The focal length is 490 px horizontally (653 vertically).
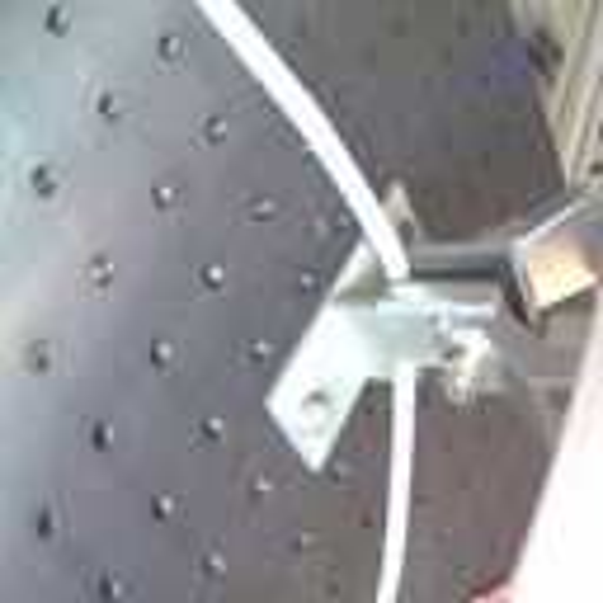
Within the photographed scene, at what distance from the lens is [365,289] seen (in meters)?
0.184

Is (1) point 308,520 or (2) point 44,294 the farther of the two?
(1) point 308,520

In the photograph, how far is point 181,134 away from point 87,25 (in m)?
0.038

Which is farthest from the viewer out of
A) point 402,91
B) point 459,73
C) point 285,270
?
point 459,73

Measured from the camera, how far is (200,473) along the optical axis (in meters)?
0.149

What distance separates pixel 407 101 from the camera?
20.7 centimetres

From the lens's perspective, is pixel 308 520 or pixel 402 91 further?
pixel 402 91

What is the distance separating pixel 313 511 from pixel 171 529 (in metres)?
0.056

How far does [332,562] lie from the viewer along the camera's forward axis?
0.594 ft

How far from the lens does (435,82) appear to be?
21.9 cm

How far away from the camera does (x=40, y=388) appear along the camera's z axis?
120mm

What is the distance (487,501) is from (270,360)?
0.154 meters

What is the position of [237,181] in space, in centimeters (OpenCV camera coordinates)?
(-1.9, -2.9, 15.8)

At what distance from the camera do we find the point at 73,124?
12.6 cm

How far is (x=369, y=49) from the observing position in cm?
19.4

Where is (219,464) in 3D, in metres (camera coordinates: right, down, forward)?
(-0.025, 0.039, 0.153)

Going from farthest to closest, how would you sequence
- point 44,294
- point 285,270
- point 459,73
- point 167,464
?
point 459,73
point 285,270
point 167,464
point 44,294

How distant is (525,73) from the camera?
278 millimetres

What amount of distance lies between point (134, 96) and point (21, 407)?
7.4cm

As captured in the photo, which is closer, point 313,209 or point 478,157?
point 313,209

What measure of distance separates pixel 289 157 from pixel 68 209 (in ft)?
0.253

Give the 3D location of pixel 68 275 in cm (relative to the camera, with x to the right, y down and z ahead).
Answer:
(-6.3, -0.5, 12.6)

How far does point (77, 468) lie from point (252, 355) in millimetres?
63
